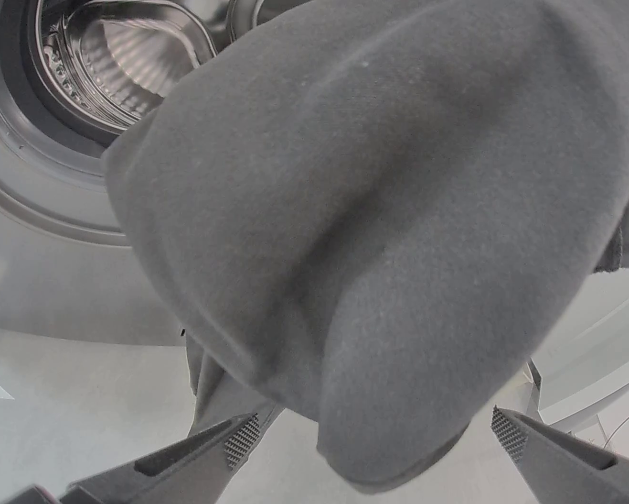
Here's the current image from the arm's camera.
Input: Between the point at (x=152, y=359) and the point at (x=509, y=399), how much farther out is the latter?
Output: 61.8 centimeters.
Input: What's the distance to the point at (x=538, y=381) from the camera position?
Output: 141.7 centimeters.
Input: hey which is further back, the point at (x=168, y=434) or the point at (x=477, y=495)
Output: The point at (x=477, y=495).
